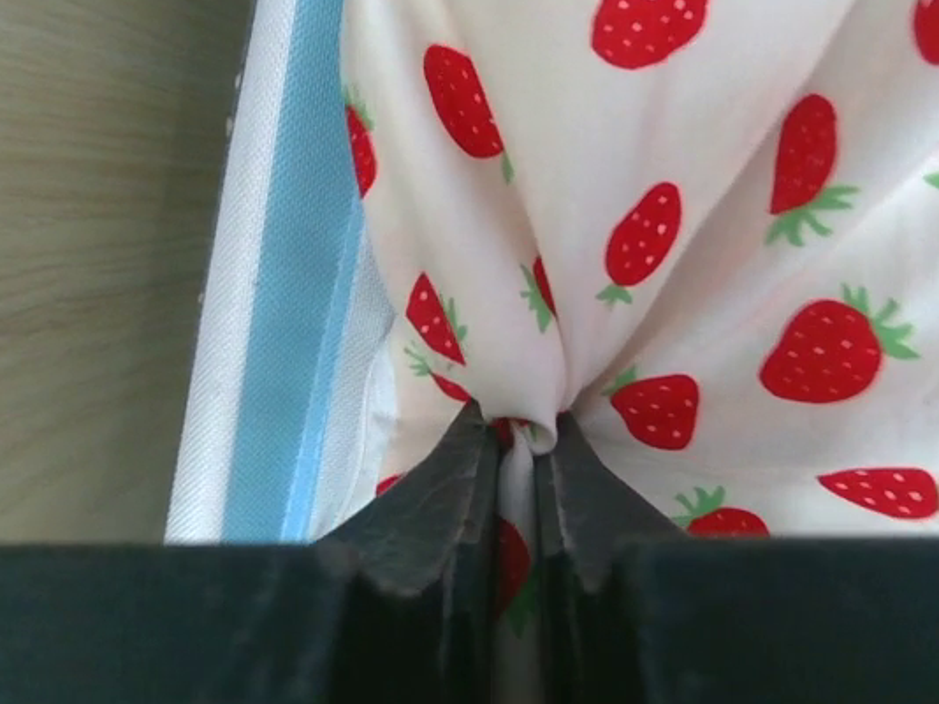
Q1. How far is the strawberry-print blanket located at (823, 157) in front of your fingers, counting only the direction they point, in inches? Number only.
A1. 0.3

Q2. Should the jaws be shifted right to match up with the strawberry-print blanket? (yes/no)
A2. yes

